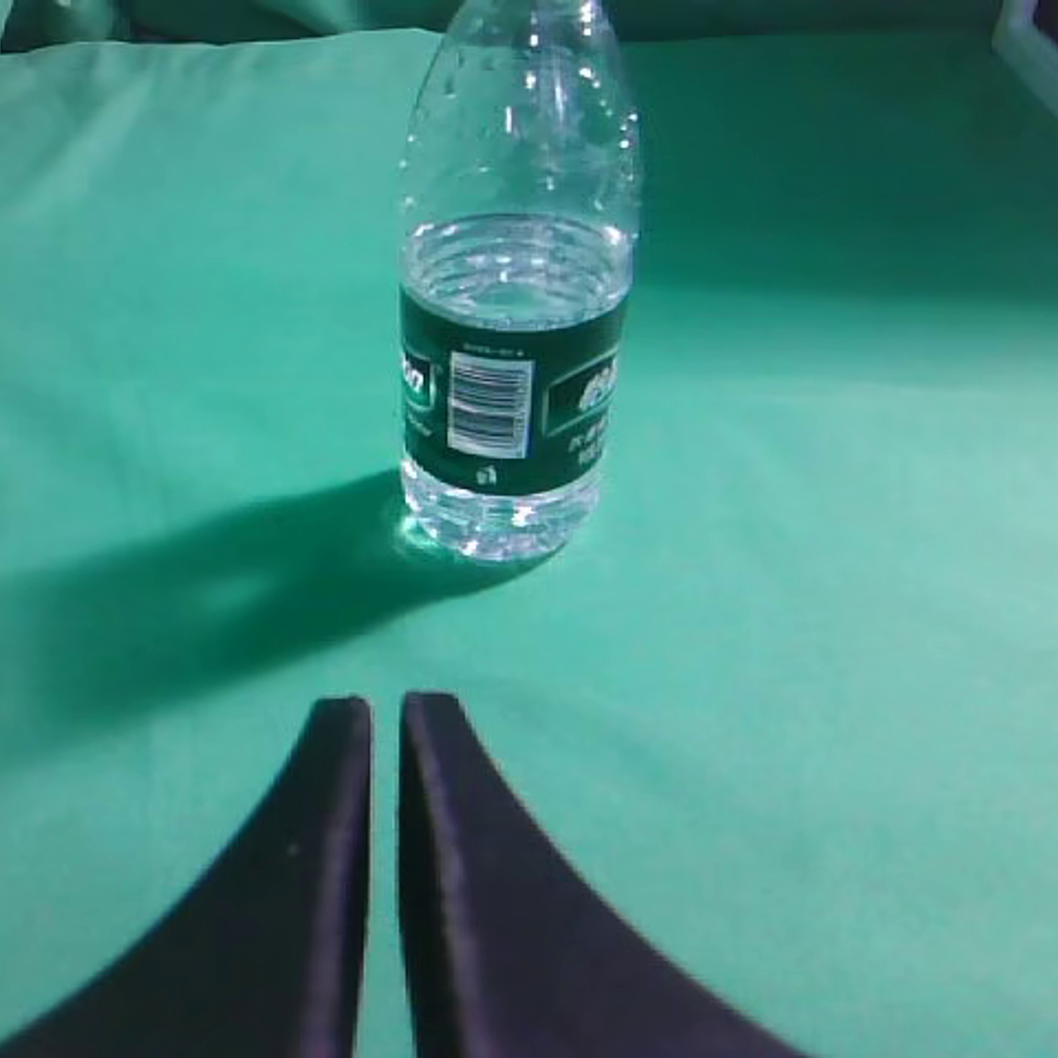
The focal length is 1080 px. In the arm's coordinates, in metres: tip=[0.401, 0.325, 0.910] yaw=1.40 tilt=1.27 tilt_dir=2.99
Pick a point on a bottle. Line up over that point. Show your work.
Bottle: pixel (519, 166)
Where the gripper would land: below the picture
Offset right in the picture ≈ 0.030 m
Offset up in the picture ≈ 0.165 m
Picture right, in the arm's axes = (cos(yaw), sin(yaw)) = (cos(1.40), sin(1.40)) = (0.170, 0.985)
Picture up, in the arm's axes = (-sin(yaw), cos(yaw)) = (-0.985, 0.170)
Move = offset right * picture right + offset up * picture up = 0.030 * (0.170, 0.985) + 0.165 * (-0.985, 0.170) = (-0.157, 0.058) m
New position = tip + move = (0.401, 0.325) + (-0.157, 0.058) = (0.244, 0.383) m
Distance to move = sqrt((-0.157)^2 + 0.058^2) = 0.167 m
Lined up before the move (within 0.02 m)? 0.167 >= 0.02, so no
